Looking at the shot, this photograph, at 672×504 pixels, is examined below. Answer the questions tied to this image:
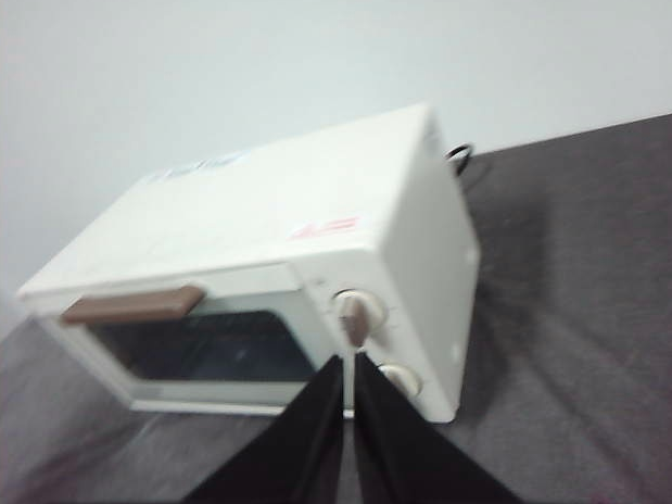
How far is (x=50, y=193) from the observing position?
1.06 metres

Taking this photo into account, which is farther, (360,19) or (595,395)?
(360,19)

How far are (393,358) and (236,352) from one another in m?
0.15

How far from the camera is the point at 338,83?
2.392 ft

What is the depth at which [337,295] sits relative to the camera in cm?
31.3

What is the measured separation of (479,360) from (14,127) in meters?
0.97

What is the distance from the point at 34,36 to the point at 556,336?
2.914 feet

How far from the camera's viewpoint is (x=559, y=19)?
59.4cm

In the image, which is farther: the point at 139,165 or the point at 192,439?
the point at 139,165

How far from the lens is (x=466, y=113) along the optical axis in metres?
0.71

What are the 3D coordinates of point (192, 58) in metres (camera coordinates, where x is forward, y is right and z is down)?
(0.763, -0.220, -0.299)

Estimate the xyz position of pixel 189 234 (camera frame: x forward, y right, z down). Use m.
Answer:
(0.393, -0.117, -0.014)

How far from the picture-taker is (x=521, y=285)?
488 mm

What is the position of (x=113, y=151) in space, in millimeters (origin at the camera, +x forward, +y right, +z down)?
(939, -420, -190)

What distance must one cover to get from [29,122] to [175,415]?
0.71 metres

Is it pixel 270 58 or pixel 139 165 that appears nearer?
pixel 270 58

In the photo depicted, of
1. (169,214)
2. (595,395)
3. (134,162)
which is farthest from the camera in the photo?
(134,162)

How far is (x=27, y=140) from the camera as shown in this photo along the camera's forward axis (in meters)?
0.98

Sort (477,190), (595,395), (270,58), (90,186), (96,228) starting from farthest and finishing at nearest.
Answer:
(90,186) → (270,58) → (477,190) → (96,228) → (595,395)

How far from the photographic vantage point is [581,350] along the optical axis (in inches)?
15.92

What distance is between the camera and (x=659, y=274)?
433mm

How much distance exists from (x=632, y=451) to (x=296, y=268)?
25.8cm

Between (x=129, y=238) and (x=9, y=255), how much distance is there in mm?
1010
